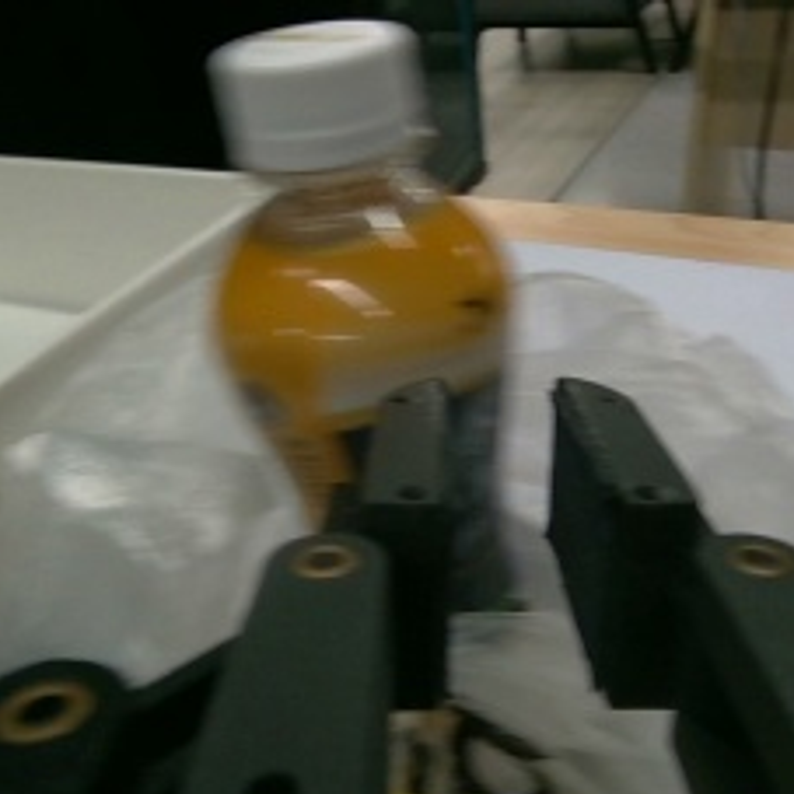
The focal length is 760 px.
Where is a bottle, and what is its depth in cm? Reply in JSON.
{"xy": [362, 299], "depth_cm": 13.1}
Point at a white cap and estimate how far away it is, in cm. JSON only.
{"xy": [316, 78], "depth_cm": 11.9}
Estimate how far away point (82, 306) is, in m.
0.412
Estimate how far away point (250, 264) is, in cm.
13.7
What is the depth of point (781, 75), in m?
1.299
